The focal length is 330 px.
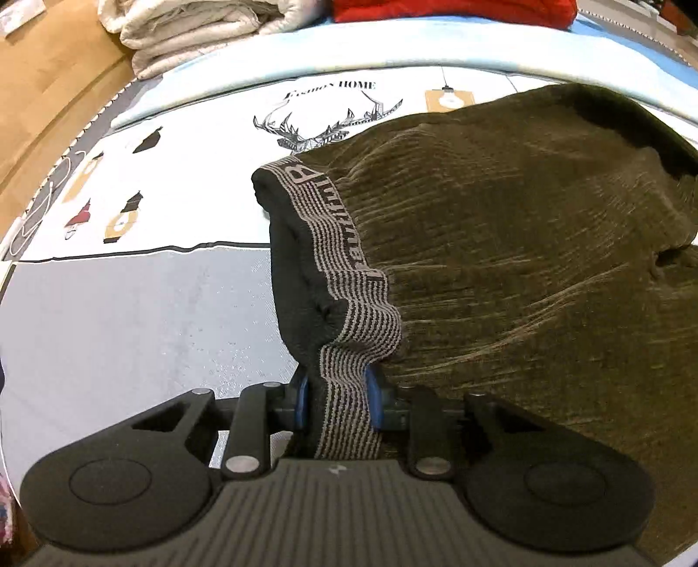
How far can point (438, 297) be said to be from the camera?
0.154m

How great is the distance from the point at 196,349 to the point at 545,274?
232 millimetres

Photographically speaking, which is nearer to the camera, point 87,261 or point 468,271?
point 468,271

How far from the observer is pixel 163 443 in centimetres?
6.1

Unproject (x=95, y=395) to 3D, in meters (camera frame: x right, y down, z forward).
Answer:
(-0.215, 0.091, 0.213)

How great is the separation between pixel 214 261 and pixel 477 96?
33.0 centimetres

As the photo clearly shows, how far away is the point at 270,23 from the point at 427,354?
76.0 centimetres

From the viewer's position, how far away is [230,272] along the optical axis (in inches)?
9.57

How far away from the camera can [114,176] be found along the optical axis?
38.5 centimetres

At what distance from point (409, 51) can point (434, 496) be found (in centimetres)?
51.5

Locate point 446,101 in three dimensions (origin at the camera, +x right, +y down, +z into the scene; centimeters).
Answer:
(11.7, -21.1, 29.9)

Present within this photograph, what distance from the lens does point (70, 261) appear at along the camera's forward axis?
313 millimetres

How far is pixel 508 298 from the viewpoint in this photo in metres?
0.151

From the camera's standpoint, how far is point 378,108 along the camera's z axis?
311 millimetres

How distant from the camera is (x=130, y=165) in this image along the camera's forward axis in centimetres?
38.5

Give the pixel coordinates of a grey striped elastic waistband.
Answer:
[344,279]

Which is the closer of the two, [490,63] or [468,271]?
[468,271]

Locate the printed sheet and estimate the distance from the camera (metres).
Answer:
[174, 182], 0.325 metres

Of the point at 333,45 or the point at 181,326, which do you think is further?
the point at 333,45
